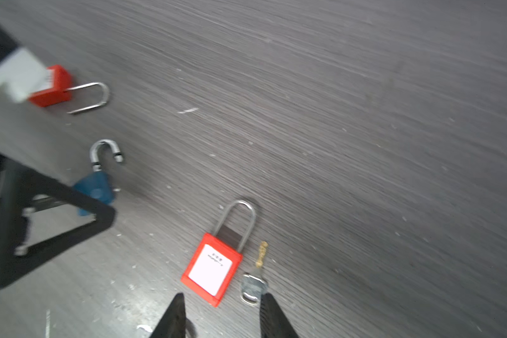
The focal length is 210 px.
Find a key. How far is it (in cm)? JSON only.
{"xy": [253, 288], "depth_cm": 19.2}
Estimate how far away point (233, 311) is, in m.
0.191
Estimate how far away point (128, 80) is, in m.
0.276
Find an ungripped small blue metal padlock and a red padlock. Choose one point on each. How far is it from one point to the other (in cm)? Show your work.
Ungripped small blue metal padlock: at (93, 186), depth ~ 22.8 cm
Red padlock: at (216, 261), depth ~ 18.4 cm
Gap across the image ~ 14.5 cm
Depth gap = 22.8 - 18.4 = 4.4 cm
Total distance = sqrt(gap across the image**2 + depth gap**2) = sqrt(14.5**2 + 4.4**2) = 15.2 cm
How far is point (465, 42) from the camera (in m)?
0.218
